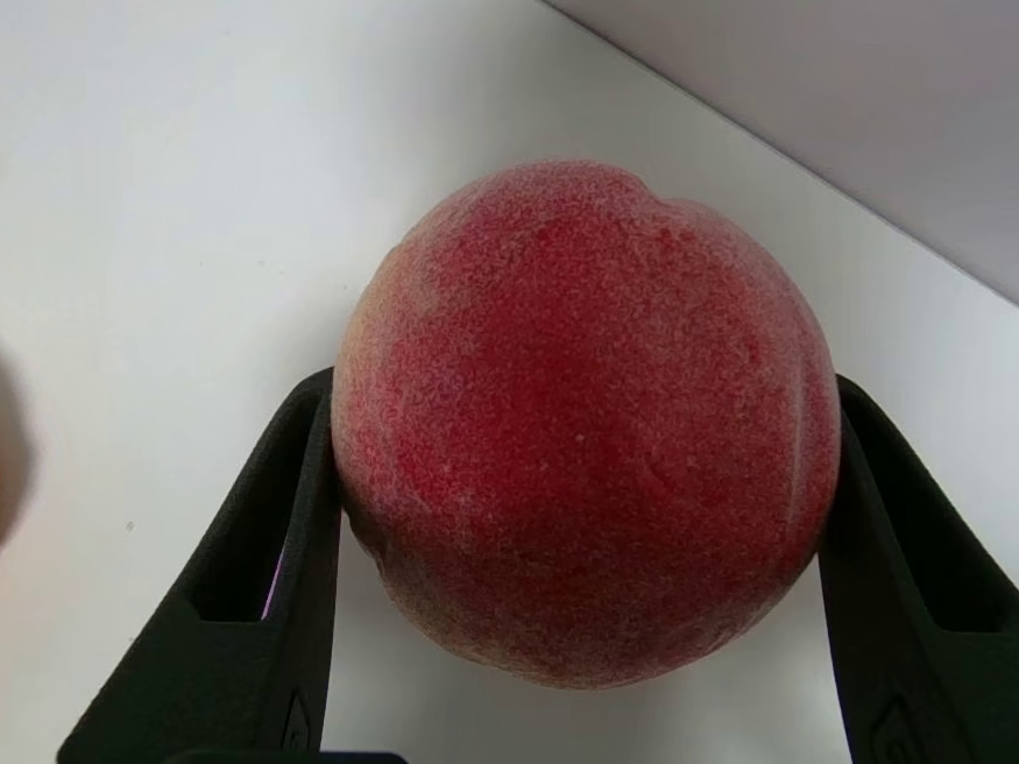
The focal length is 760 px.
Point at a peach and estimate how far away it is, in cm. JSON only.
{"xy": [586, 391], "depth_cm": 9.1}
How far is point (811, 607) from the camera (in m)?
0.164
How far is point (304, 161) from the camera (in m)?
0.183
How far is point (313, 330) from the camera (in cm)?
17.5
